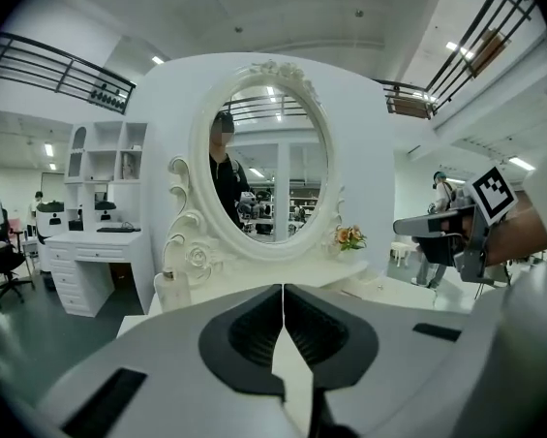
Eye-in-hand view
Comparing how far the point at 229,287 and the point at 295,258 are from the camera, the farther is the point at 295,258.
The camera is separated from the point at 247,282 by 40 centimetres.
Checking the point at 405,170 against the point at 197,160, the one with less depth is the point at 197,160.
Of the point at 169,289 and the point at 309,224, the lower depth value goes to the point at 169,289.
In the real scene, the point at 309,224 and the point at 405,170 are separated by 416 centimetres, point to point.
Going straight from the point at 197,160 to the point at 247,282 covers 35 centimetres.
